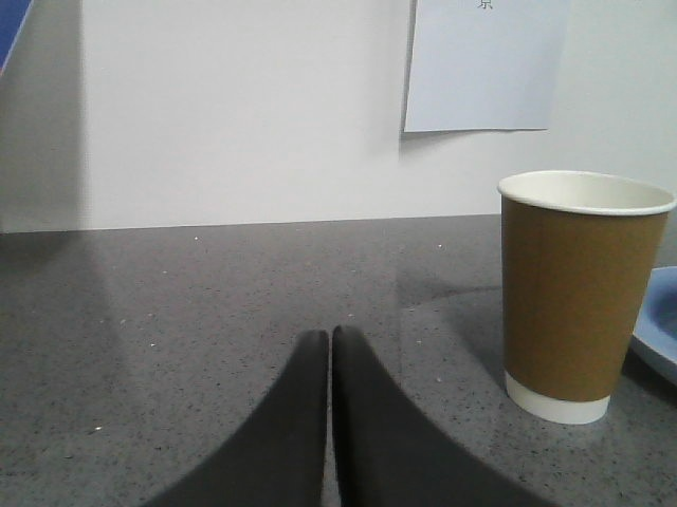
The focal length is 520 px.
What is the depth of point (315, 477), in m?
0.064
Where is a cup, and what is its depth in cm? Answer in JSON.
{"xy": [582, 235], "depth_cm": 25.6}
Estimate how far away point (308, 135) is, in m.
0.656
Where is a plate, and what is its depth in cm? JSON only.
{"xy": [652, 327], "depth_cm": 37.9}
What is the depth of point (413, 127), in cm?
65.1
